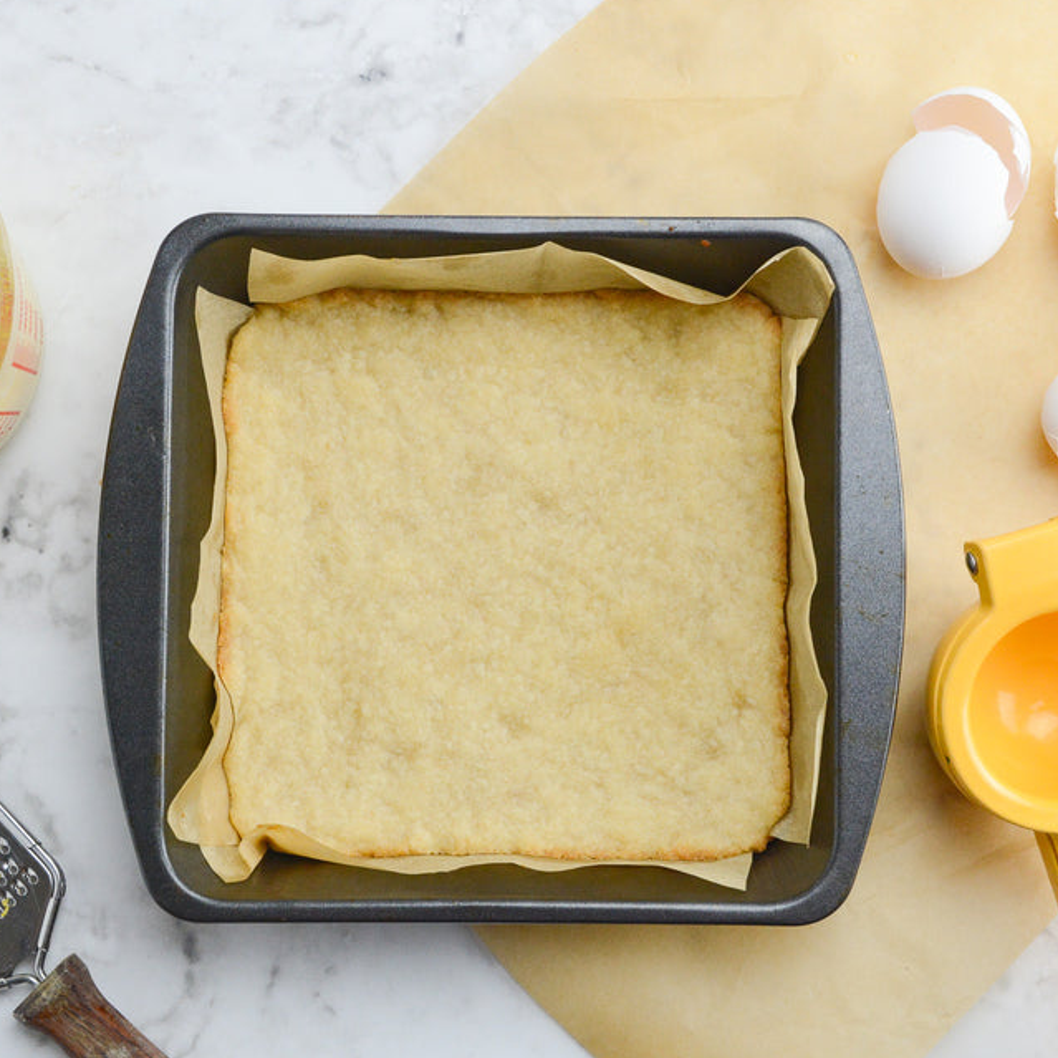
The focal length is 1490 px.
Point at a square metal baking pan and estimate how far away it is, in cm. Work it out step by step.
Position in the image: (492, 893)
Edge pixels: (98, 568), (899, 595)
Size in pixels = √((899 - 98)² + (595 - 568)²) = 801 px
Real size ≈ 23.8 cm
Distance = focal length × real size / size in pixels = 1490 × 23.8 / 801 = 44.3 cm
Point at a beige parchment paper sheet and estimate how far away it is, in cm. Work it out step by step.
Position in the image: (505, 275)
Edge pixels: (169, 808), (831, 290)
Size in pixels = √((831 - 169)² + (808 - 290)²) = 841 px
Real size ≈ 25.6 cm
Distance = focal length × real size / size in pixels = 1490 × 25.6 / 841 = 45.4 cm
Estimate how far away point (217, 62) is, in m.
0.505
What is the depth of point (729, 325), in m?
0.466
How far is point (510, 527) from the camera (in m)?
0.466
